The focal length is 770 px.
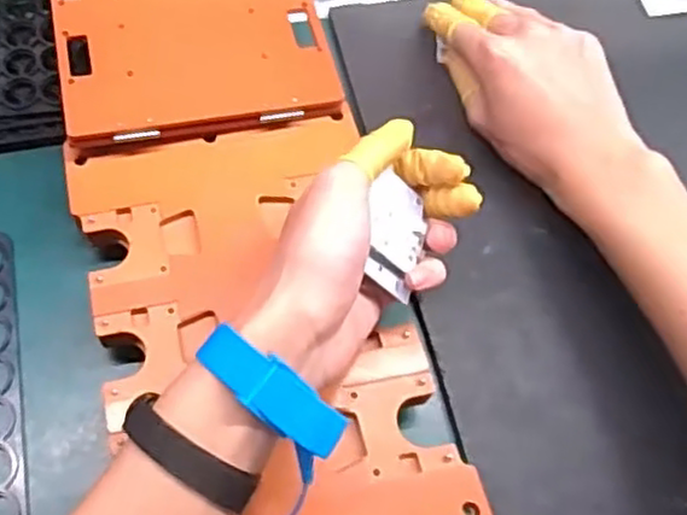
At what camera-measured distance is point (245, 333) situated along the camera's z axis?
31.8 centimetres

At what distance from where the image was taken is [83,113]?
0.408 m

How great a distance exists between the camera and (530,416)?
1.421 ft

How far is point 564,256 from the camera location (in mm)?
471

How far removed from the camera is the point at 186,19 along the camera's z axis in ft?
1.472

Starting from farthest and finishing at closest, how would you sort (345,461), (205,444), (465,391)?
1. (465,391)
2. (345,461)
3. (205,444)

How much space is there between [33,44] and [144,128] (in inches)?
4.83

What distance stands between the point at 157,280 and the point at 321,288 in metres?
0.116

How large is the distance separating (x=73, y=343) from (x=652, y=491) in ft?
0.990

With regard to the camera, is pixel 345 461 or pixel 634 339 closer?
pixel 345 461

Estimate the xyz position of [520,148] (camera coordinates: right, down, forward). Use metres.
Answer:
(0.095, -0.062, 0.451)

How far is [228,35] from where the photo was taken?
44.9 cm

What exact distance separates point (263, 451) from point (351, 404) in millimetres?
72

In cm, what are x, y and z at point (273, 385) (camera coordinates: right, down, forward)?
(-3.0, 5.0, 31.3)

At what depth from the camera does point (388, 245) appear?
0.376m

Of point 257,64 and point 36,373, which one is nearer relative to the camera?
point 36,373

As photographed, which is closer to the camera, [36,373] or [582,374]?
[36,373]

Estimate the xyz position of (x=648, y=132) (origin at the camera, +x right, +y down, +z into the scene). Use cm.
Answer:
(18.3, -8.1, 51.7)

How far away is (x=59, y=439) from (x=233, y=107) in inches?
7.95

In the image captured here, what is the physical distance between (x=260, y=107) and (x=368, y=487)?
0.207 metres

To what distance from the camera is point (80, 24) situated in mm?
432

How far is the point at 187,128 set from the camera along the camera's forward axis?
1.390 feet

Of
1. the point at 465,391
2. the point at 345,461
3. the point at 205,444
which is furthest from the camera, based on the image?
the point at 465,391
